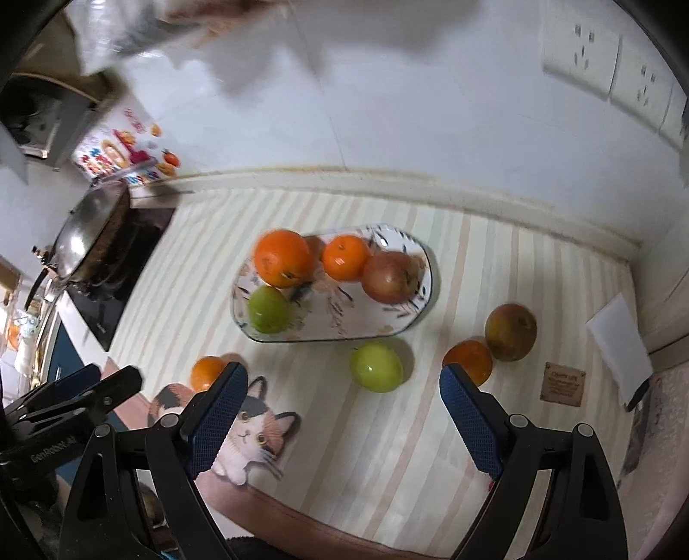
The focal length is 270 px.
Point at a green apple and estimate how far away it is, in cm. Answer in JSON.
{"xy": [376, 367], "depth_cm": 26.6}
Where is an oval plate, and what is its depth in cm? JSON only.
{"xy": [426, 275], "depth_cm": 31.5}
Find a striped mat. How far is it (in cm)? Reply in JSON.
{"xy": [387, 430], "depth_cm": 27.3}
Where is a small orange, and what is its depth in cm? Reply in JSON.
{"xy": [470, 359], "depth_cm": 24.1}
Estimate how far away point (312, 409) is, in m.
0.302
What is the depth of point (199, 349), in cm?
37.6
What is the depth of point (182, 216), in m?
0.543
